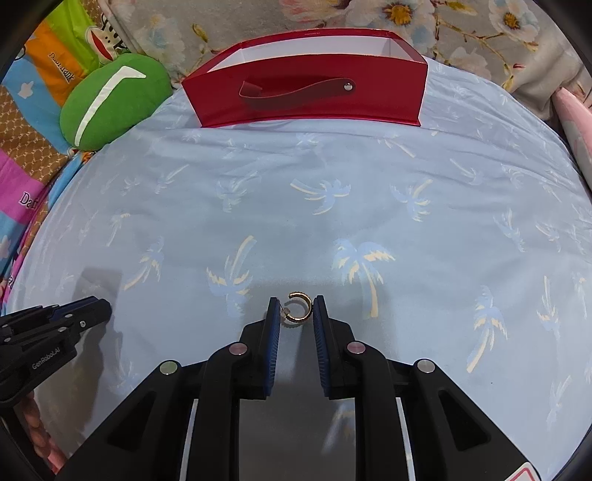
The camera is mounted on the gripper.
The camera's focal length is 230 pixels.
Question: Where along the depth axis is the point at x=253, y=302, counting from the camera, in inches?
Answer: 5.6 inches

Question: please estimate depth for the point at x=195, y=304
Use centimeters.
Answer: 14.4 centimeters

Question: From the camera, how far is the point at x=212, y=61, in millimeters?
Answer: 281 millimeters

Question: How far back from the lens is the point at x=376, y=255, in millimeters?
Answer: 148 millimeters

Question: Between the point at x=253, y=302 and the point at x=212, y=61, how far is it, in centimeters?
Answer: 40.5 centimeters

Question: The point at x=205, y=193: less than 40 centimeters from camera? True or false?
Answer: true

